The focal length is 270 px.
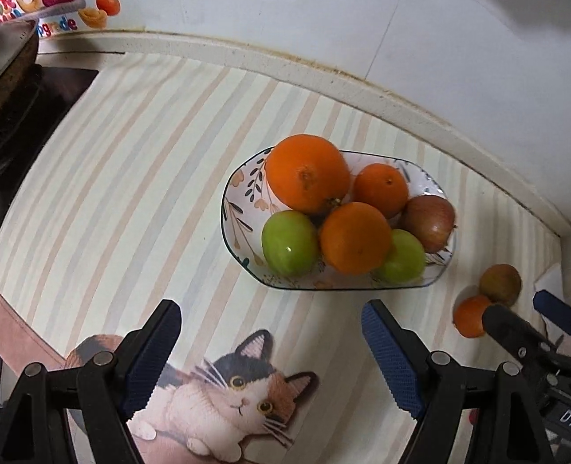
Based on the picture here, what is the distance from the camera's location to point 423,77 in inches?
10.92

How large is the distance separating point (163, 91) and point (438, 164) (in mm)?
423

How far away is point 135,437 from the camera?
204mm

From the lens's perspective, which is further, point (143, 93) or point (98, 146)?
point (143, 93)

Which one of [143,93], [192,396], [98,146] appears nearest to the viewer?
[192,396]

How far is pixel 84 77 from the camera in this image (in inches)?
13.09

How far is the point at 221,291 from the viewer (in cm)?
26.9

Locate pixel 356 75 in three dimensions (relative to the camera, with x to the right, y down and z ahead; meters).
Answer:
(0.100, -0.214, 0.322)

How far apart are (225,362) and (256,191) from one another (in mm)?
183

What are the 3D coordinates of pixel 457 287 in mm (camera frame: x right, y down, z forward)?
(227, 73, 301)

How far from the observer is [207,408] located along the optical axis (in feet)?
0.75

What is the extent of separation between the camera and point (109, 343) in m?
0.23

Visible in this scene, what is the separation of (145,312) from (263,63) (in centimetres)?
36.1

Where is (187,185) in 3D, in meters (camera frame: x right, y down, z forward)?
(-0.113, -0.054, 0.298)

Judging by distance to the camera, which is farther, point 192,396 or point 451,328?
point 451,328

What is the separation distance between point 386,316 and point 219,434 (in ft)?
0.79

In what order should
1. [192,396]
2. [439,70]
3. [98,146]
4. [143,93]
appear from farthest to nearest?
[143,93]
[98,146]
[439,70]
[192,396]

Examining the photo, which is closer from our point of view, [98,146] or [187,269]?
[187,269]

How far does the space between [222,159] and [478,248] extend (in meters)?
0.37

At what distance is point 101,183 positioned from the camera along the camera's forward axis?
285 mm

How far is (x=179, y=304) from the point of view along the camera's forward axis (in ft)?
0.85

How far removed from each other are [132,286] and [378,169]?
0.29 meters

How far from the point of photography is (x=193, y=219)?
0.29 metres
